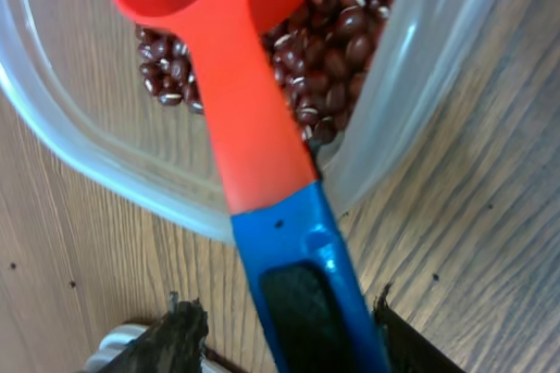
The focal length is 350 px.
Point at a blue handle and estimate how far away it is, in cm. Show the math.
Position in the image: (300, 274)
Edges: (260, 320), (357, 283)
Size in the image = √((357 - 260)² + (320 - 283)²) = 104 px
Actual size ≈ 1.9 cm
Depth = focal length · actual size / size in the image = 350 · 1.9 / 104 = 6.4 cm
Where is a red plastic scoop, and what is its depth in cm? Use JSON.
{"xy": [262, 156], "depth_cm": 6.4}
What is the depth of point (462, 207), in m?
0.13
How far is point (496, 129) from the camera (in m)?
0.11
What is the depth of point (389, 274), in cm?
15.5
